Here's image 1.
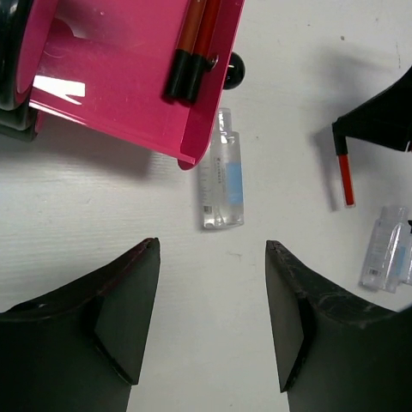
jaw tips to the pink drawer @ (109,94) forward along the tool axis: 136 mm
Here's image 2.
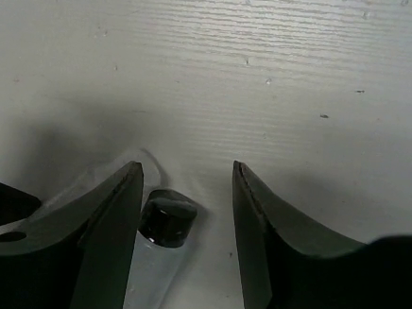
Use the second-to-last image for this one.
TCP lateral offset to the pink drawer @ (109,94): 78 mm left
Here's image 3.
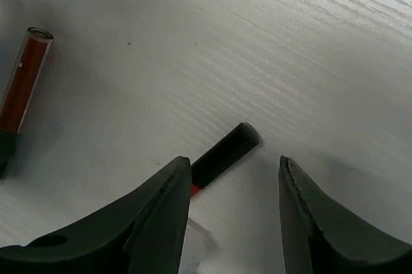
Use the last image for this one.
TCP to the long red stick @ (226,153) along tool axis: 34 mm
